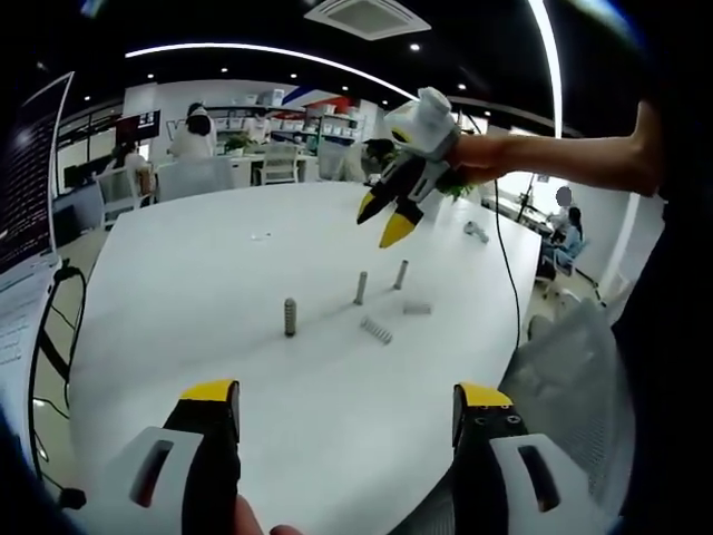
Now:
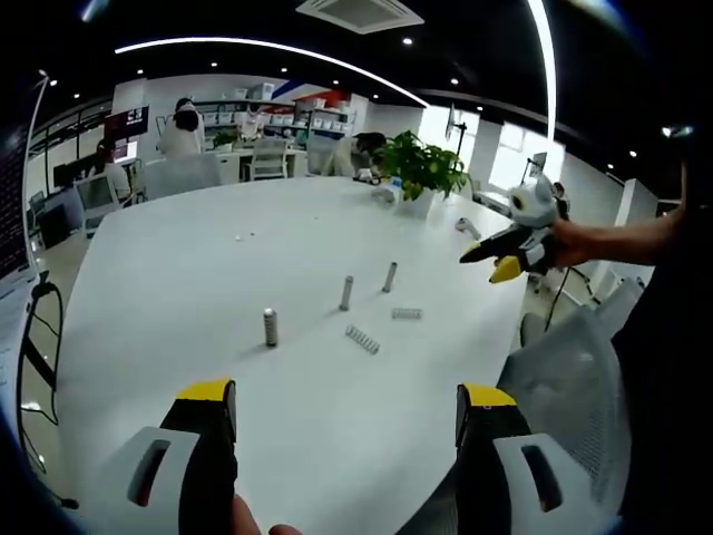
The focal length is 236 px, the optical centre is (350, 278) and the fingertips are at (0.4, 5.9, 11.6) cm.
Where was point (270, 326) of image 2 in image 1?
[289, 315]
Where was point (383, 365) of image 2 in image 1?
[394, 357]
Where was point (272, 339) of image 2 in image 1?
[290, 328]
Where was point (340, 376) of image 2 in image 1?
[354, 364]
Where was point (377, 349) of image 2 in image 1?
[389, 339]
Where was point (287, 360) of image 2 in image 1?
[303, 349]
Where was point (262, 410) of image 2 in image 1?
[277, 395]
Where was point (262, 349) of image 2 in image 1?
[280, 337]
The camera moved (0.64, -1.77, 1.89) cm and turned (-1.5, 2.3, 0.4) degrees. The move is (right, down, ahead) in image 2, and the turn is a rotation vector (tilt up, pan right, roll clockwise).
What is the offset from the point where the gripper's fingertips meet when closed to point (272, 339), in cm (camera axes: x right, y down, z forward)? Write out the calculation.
Match in image 1: (290, 328)
Lens distortion: too large to triangulate
Depth ≈ 27.7 cm
Right of the camera ≈ -9.8 cm
Down from the camera ≈ 7.6 cm
From the fingertips = (right, down, depth) − fingertips = (-9.8, 7.6, 27.7) − (0.4, 5.9, 11.6) = (-10.2, 1.7, 16.1) cm
Between the fingers? no
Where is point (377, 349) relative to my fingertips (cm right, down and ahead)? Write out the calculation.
Match in image 1: (389, 339)
Lens distortion: small
Without the rotation = (389, 339) rotated by (1.5, -2.3, -0.4) degrees = (380, 332)
Shift in y = 332 − 349 = -17 px
Pixels from centre = 332 − 278 = 54 px
Depth = (focal length × move down − pixels from centre × move ahead) / shift = (236 × (-1.77) − 54 × 1.89) / (-17) = (-417.72 − 102.06) / (-17) = -519.78 / (-17) = 30.6 cm
Right of the camera ≈ 3.6 cm
Down from the camera ≈ 9.5 cm
From the fingertips = (right, down, depth) − fingertips = (3.6, 9.5, 30.6) − (0.4, 5.9, 11.6) = (3.2, 3.6, 19.0) cm
Between the fingers? no
